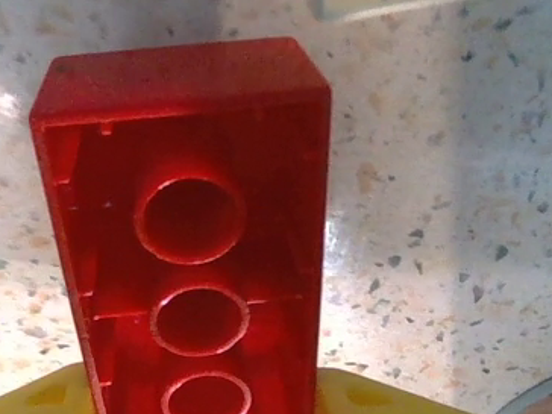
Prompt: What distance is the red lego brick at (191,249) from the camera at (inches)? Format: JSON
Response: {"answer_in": 3}

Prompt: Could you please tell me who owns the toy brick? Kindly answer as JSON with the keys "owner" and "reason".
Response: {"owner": null, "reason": "I can't tell who owns it from the photo."}

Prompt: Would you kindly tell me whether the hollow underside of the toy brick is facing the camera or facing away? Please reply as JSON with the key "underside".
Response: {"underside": "facing the camera"}

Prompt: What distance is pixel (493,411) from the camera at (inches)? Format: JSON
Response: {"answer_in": 6}

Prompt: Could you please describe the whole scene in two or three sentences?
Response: A red plastic toy building brick is seen close up, with its hollow side and round tubes showing. Yellow gripper fingers are visible at the bottom edge of the photo. Behind it is a pale, shiny surface speckled with grey and tan flecks.

